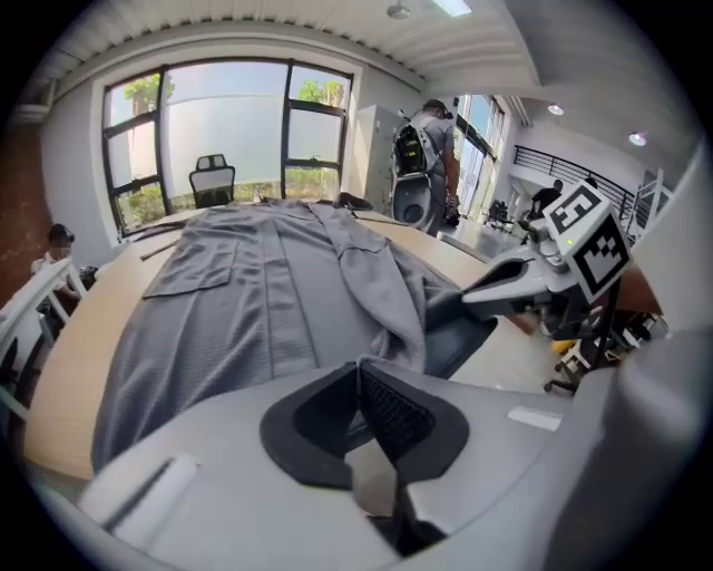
(1) Compare the depth of the spot at pixel (345, 134) and the spot at pixel (320, 327). Which is farther?
Solution: The spot at pixel (345, 134) is the farther one.
(2) Based on this photo, what's the distance between the spot at pixel (375, 242) and the spot at pixel (357, 160)? A rough figure will do.
Solution: That's roughly 228 cm.
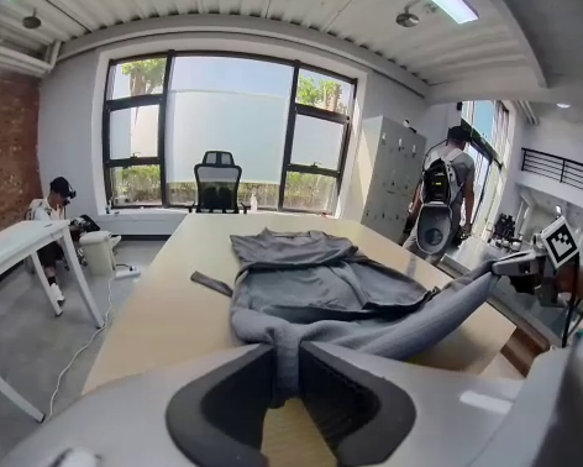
(3) Compare the depth of the spot at pixel (241, 161) and the spot at pixel (227, 179). Which is farther?
Solution: The spot at pixel (241, 161) is the farther one.
(4) Based on this photo, what's the distance between the spot at pixel (258, 262) and the spot at pixel (211, 94)? A rough figure will do.
Solution: That's roughly 268 cm.
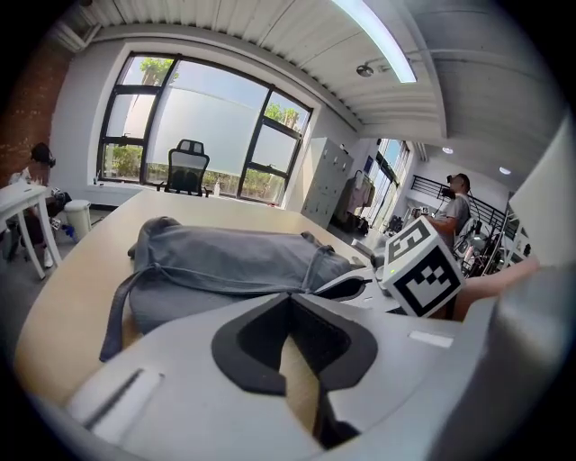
(5) Compare the depth of the spot at pixel (184, 172) and the spot at pixel (248, 253). Which is farther?
Solution: The spot at pixel (184, 172) is the farther one.
(6) Based on this photo, what's the distance between the spot at pixel (176, 144) and the spot at pixel (368, 199)? A rough figure will do.
Solution: That's roughly 427 cm.
